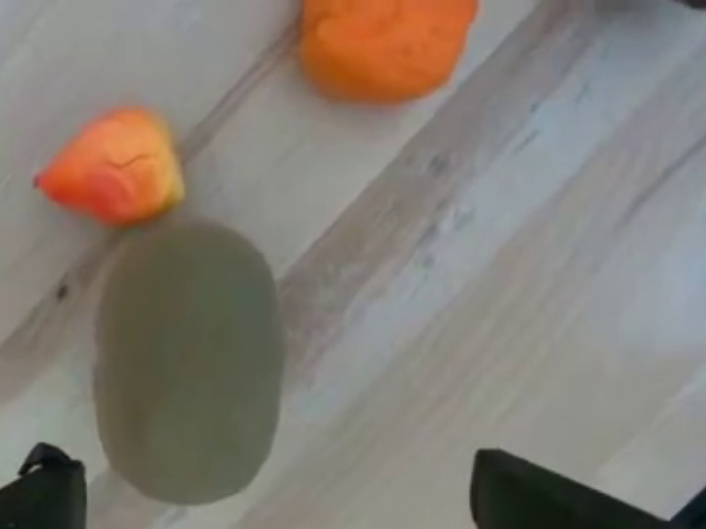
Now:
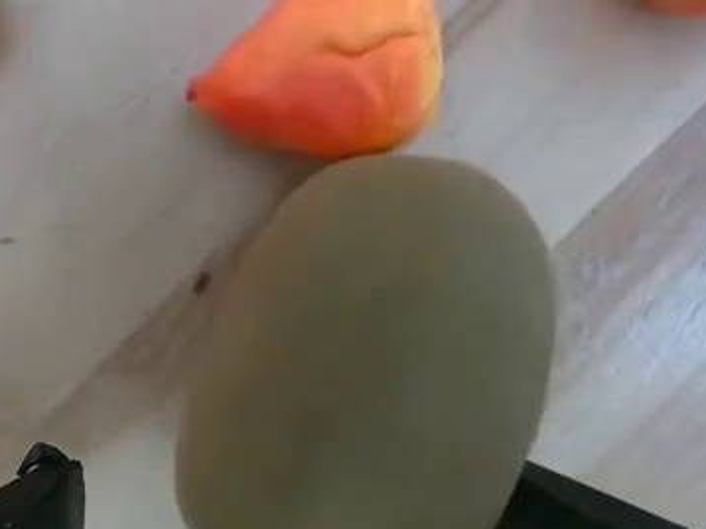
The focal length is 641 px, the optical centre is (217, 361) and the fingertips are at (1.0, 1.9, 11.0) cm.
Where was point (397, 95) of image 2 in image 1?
[144, 191]
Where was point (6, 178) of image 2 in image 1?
out of view
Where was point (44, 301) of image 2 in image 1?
out of view
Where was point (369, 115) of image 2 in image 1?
[132, 201]
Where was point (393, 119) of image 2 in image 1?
[145, 204]
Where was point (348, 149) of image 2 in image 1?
[127, 219]
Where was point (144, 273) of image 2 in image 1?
[21, 289]
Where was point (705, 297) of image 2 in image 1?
[420, 281]
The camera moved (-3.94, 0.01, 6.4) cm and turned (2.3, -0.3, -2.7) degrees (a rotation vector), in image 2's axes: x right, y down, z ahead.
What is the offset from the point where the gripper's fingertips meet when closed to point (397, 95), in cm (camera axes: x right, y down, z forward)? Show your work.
Match in image 1: (144, 191)
Lens distortion: small
With the camera's turn undone = (144, 191) rotated by (-2.3, 0.3, 2.7) degrees = (155, 215)
Parallax in x = 155 − 397 = -242 px
Pixels from centre = 155 − 217 = -62 px
Depth = (focal length × move right − pixels from centre × move ahead) / parallax = (641 × (-3.94) − (-62) × 6.4) / (-242) = (-2525.54 − (-396.8)) / (-242) = -2128.74 / (-242) = 8.8 cm
Right of the camera = (x − centre x) × depth / focal length = (397 − 217) × 8.8 / 641 = 2.5 cm
Down from the camera = (y − centre y) × depth / focal length = (95 − 361) × 8.8 / 641 = -3.7 cm
Offset = (right, down, depth) − fingertips = (2.5, -3.7, 8.8) − (1.0, 1.9, 11.0) = (1.5, -5.6, -2.2) cm
Would the fingertips close on that exact spot? no
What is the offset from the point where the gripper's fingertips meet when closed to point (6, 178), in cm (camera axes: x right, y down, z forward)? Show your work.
Match in image 1: out of view, so can't triangulate
Estimated depth ≈ 10.7 cm
Right of the camera = (x − centre x) × depth / focal length = (6 − 217) × 10.7 / 641 = -3.5 cm
Down from the camera = (y − centre y) × depth / focal length = (178 − 361) × 10.7 / 641 = -3.1 cm
Offset = (right, down, depth) − fingertips = (-3.5, -3.1, 10.7) − (1.0, 1.9, 11.0) = (-4.5, -5.0, -0.3) cm
Would the fingertips close on that exact spot? no
